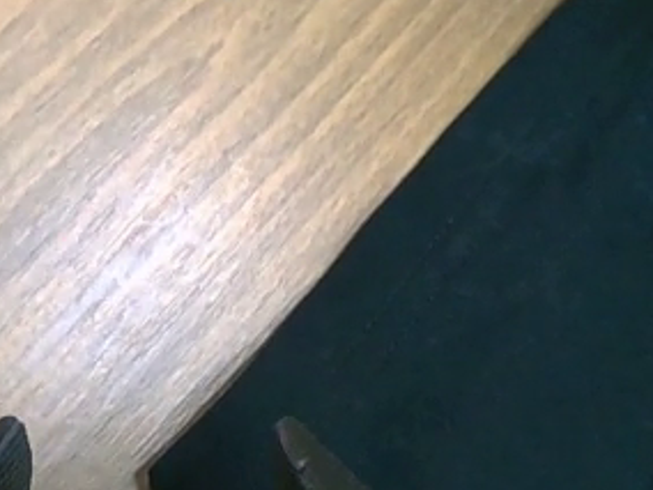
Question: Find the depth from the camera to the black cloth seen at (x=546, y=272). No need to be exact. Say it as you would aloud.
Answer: two hundred seven millimetres

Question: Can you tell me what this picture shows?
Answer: A close-up of a light wood-grain surface beside a dark, cloth-like area, with the dark tips of a gripper at the bottom edge.

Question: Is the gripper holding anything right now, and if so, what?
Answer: Nothing visible between its fingers

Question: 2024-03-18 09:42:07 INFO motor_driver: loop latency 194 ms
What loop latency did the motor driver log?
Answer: The motor driver logged a loop latency of 194 ms.

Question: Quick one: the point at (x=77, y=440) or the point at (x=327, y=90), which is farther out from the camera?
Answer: the point at (x=327, y=90)

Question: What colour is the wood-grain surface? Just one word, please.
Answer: Brown

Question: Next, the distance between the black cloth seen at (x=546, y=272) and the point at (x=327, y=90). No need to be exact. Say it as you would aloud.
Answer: sixty-two millimetres

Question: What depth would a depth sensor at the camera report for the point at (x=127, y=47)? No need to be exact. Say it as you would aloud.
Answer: one hundred eighty-five millimetres

